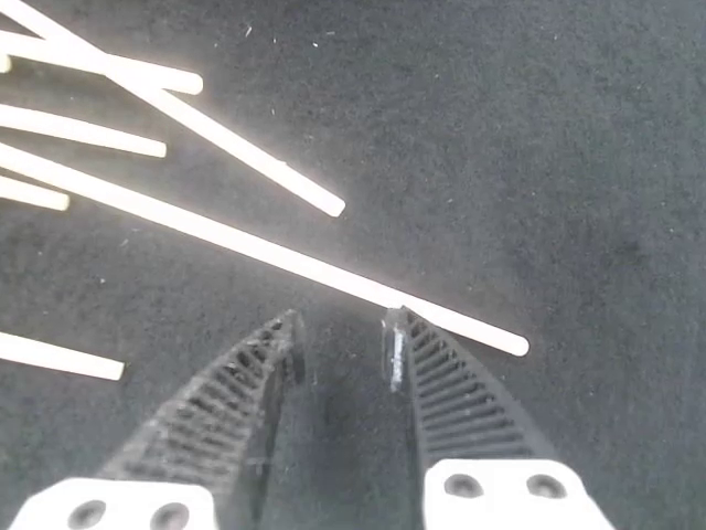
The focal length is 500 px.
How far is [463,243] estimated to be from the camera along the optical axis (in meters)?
0.161

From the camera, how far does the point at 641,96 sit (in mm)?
183

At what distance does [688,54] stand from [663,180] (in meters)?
0.056

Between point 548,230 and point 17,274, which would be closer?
point 17,274

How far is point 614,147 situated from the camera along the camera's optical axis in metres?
0.177

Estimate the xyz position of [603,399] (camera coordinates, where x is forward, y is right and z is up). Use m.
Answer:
(0.159, 0.081, -0.044)

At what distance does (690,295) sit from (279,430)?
0.143 metres

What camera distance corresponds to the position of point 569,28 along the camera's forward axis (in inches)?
7.24

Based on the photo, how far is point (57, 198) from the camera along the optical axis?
0.143 metres

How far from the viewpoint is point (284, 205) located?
15.3cm

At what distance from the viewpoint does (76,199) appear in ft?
0.473

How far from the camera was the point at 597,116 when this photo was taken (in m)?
0.178

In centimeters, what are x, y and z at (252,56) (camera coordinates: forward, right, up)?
(16.1, -3.1, 6.5)

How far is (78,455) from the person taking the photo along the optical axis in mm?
132

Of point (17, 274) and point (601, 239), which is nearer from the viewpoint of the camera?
point (17, 274)

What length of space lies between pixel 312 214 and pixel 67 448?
0.092m

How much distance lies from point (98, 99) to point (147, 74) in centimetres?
1.6

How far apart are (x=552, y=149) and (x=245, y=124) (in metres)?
0.103

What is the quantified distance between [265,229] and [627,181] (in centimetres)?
12.6

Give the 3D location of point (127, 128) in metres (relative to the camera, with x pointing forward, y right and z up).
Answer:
(0.150, -0.066, 0.039)
